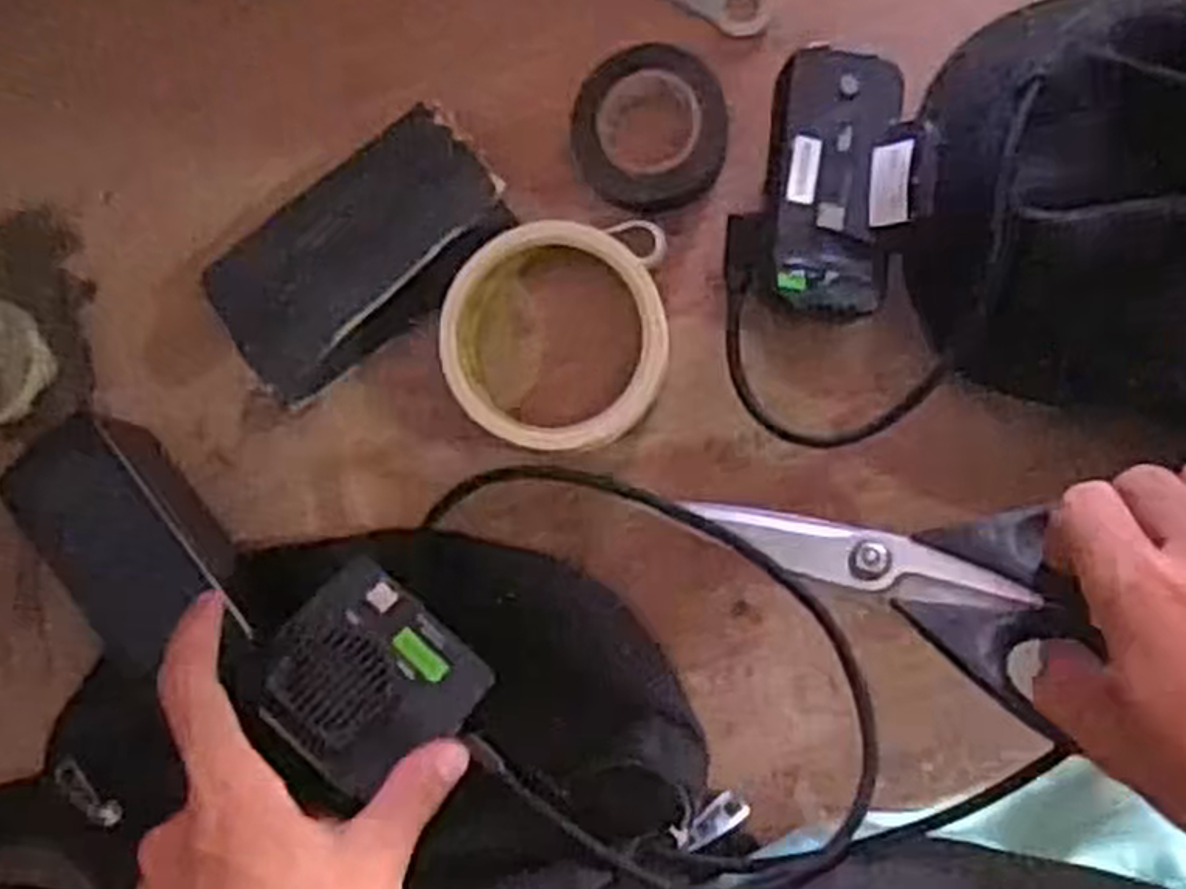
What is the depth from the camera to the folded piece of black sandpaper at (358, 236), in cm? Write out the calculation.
Edge pixels: (237, 351), (487, 165)
Physical size parallel to the image plane ≈ 13.4 cm
Apparent size = sqrt((487 - 237)^2 + (351 - 165)^2) = 312 px
Focal length ≈ 1190 px
Depth = focal length * physical size / apparent size = 1190 * 13.4 / 312 = 51.1 cm
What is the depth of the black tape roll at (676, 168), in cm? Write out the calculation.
Edge pixels: (649, 42), (649, 215)
Physical size parallel to the image plane ≈ 7.2 cm
Apparent size = 215 - 42 = 173 px
Depth = focal length * physical size / apparent size = 1190 * 7.2 / 173 = 49.5 cm
